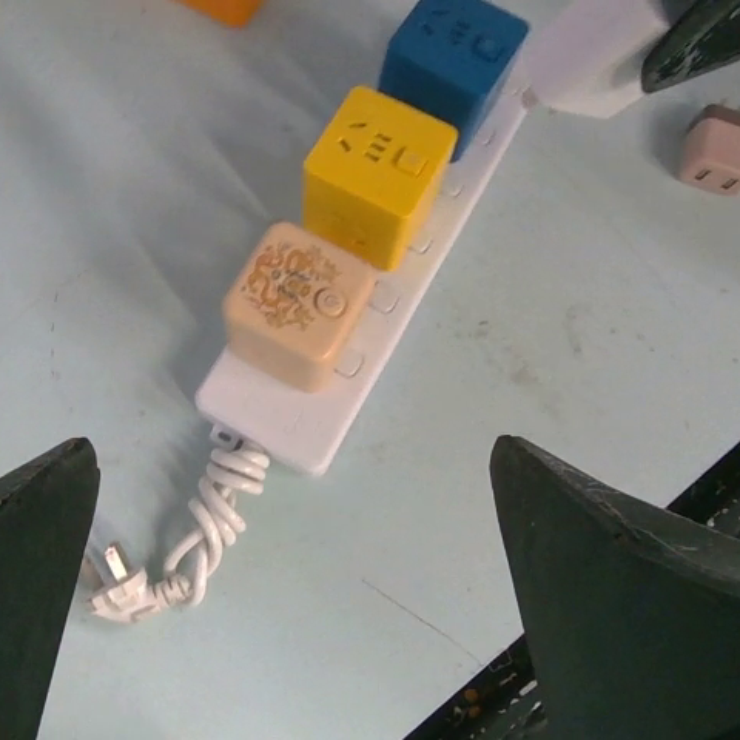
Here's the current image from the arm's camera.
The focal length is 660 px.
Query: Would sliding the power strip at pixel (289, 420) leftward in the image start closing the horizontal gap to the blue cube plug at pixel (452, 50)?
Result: no
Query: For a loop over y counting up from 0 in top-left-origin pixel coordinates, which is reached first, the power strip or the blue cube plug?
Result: the blue cube plug
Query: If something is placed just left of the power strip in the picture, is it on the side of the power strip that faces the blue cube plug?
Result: no
